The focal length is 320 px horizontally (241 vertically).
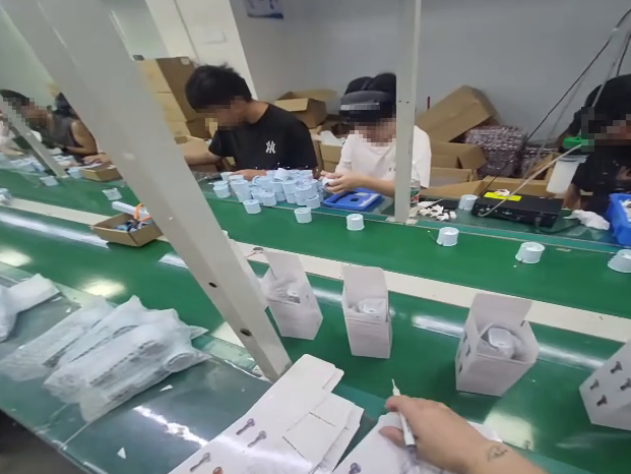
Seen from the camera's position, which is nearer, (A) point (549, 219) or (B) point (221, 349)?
(B) point (221, 349)

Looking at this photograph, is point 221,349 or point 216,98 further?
point 216,98

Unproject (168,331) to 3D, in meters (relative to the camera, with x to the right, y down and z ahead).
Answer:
(-0.269, 0.232, 0.600)

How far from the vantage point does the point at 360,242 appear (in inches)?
41.75

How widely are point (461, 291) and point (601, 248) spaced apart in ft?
1.58

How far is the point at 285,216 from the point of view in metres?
1.22

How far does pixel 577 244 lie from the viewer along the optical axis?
32.60 inches

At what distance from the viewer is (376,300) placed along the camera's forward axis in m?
0.50

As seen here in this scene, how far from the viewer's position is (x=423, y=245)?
95.3 centimetres

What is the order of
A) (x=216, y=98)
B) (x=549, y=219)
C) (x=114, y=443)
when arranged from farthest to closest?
1. (x=216, y=98)
2. (x=549, y=219)
3. (x=114, y=443)

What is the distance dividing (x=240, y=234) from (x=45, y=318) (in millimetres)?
703

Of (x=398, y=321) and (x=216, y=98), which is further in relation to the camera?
(x=216, y=98)

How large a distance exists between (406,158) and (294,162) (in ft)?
2.74

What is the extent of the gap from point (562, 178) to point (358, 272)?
2.624 ft

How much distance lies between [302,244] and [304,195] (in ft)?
0.79

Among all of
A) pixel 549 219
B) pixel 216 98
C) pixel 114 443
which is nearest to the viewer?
pixel 114 443

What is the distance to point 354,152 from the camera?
1.39 metres

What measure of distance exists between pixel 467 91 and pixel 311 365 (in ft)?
11.23

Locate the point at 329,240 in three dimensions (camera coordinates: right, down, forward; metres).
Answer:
(0.053, 0.020, 1.118)

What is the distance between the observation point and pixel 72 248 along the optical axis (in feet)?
4.56

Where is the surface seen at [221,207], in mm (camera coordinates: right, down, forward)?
(-398, -162, 1463)

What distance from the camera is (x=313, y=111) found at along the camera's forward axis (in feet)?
10.97

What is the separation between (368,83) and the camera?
3.467 ft
